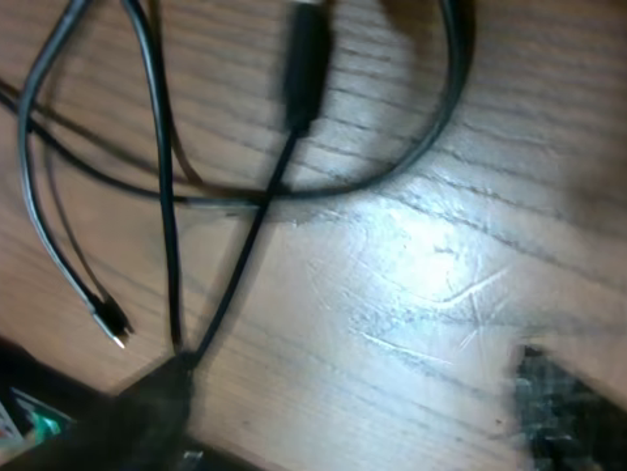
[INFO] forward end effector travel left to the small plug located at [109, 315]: 117 millimetres
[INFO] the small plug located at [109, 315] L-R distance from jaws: Left: 129 millimetres
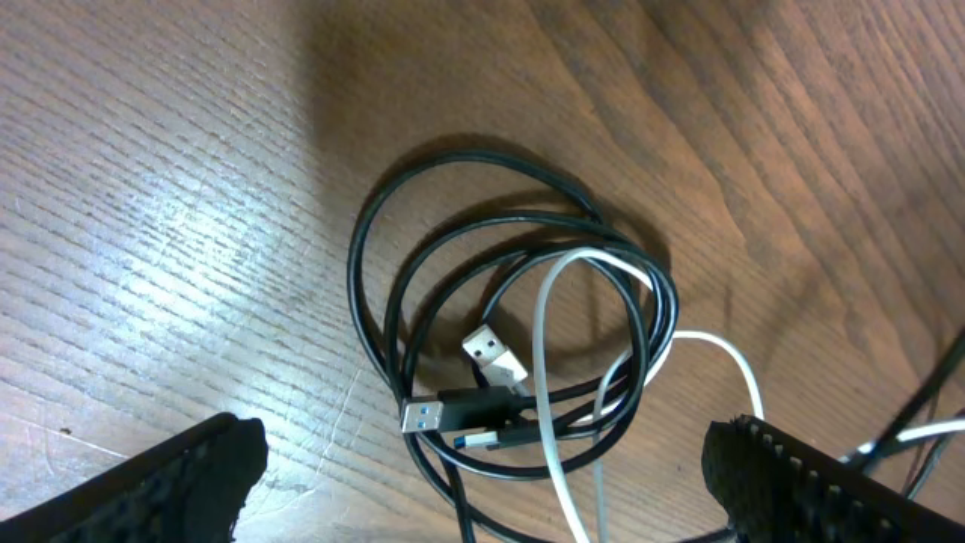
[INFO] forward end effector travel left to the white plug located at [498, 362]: 90 millimetres
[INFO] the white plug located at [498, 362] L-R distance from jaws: Right: 5 millimetres
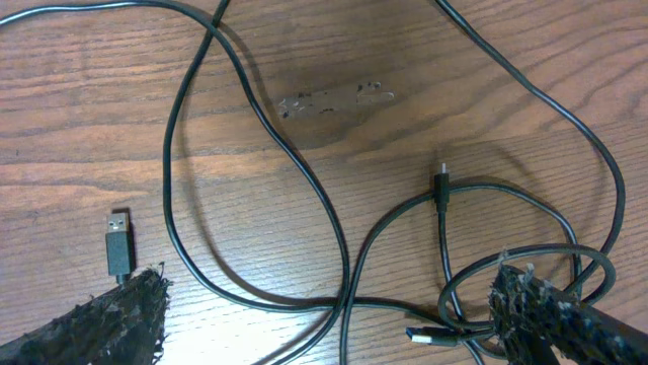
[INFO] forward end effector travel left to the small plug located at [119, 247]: 102 millimetres
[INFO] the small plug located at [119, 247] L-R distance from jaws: Left: 131 millimetres
